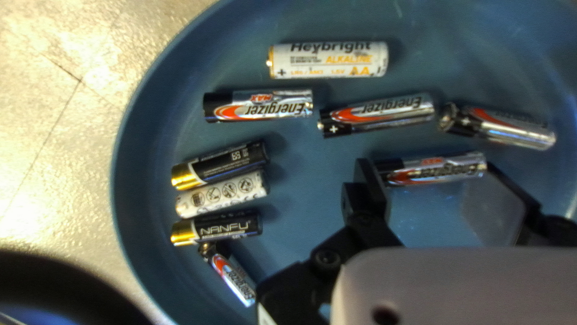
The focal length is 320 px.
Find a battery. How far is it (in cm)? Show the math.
Position in the image: (355, 59)
Edge pixels: (266, 61), (388, 58)
Size in the image = √((388 − 266)² + (61 − 58)²) = 122 px
Physical size ≈ 4.9 cm
Distance from the camera = focal length × physical size / size in the image = 320 × 4.9 / 122 = 12.9 cm
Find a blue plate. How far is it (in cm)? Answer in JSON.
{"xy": [483, 52], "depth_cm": 13.8}
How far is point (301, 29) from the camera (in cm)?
13.6
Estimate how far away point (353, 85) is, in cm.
14.7
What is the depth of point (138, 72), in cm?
15.0
